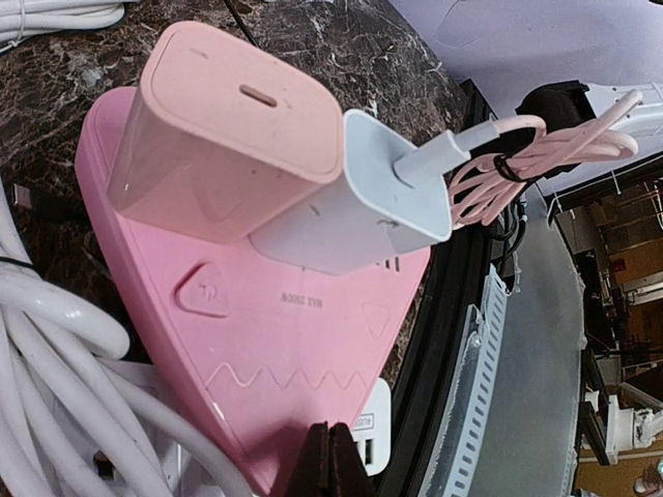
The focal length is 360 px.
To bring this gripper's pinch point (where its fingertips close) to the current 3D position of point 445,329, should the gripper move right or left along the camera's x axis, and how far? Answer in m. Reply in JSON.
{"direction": "right", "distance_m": 0.092}

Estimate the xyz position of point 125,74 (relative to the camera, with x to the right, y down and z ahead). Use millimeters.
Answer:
(-101, -90, 148)

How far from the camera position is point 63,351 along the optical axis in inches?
2.54

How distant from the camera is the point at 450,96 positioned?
41.6 cm

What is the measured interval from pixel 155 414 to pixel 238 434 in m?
0.023

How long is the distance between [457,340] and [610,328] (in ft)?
11.922

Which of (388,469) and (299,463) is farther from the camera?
(388,469)

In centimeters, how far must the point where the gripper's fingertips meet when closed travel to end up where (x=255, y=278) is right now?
5.1

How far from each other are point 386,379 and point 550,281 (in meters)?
0.433

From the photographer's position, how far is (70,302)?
0.063 m

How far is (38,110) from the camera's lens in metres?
0.116

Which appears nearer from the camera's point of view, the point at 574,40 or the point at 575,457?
the point at 574,40

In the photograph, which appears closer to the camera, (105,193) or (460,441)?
(105,193)

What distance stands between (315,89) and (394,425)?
19.7 centimetres

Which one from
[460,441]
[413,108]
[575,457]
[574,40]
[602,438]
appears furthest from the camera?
[602,438]

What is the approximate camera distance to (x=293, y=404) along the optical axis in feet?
0.313

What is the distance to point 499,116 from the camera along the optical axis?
0.549m

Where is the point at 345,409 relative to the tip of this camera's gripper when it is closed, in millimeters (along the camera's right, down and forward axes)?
(5, -3, 14)

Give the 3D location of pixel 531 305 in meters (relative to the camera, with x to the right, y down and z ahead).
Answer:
(0.269, 0.072, 0.399)

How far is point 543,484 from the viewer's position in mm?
331

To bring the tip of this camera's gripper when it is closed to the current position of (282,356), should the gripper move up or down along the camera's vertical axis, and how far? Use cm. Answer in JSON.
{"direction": "up", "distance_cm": 2.4}

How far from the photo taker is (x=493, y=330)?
0.307 meters

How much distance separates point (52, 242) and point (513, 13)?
61.6cm

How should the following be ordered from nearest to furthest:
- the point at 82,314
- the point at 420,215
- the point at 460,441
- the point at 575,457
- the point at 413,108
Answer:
1. the point at 82,314
2. the point at 420,215
3. the point at 460,441
4. the point at 413,108
5. the point at 575,457

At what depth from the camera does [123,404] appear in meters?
0.069

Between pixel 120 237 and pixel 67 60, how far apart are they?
0.130 m

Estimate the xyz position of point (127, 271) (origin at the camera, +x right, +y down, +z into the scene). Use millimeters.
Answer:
(-48, 5, 79)
